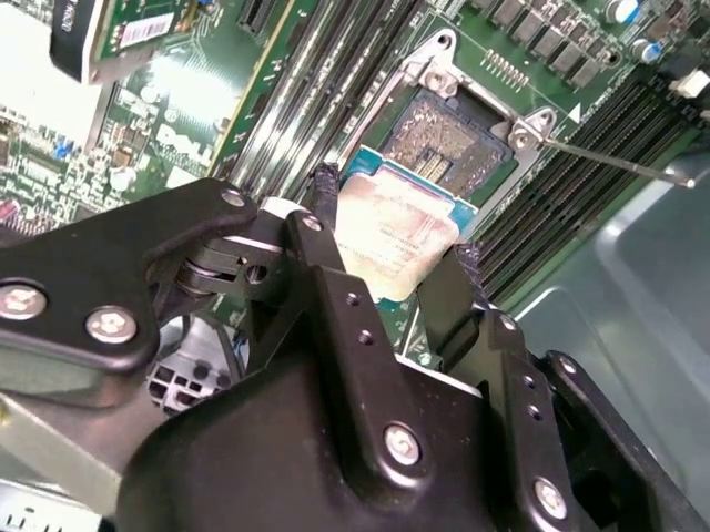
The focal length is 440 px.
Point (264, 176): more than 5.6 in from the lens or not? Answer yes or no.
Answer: Yes
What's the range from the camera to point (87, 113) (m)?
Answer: 0.185 m
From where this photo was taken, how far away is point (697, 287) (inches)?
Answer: 6.6 in
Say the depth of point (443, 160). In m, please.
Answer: 0.199 m
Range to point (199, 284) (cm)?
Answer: 9.9 cm
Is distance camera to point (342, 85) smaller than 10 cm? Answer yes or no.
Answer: No
